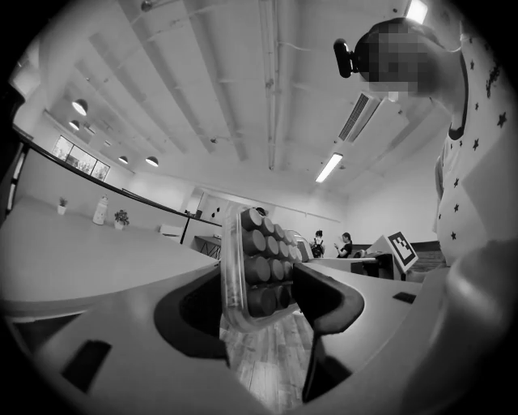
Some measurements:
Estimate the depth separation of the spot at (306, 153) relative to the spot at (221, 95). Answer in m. 1.08
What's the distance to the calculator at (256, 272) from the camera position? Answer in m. 0.07
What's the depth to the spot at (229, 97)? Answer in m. 2.25
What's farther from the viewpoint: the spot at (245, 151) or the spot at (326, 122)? spot at (245, 151)
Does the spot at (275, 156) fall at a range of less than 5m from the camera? yes
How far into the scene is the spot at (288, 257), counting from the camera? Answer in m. 0.10
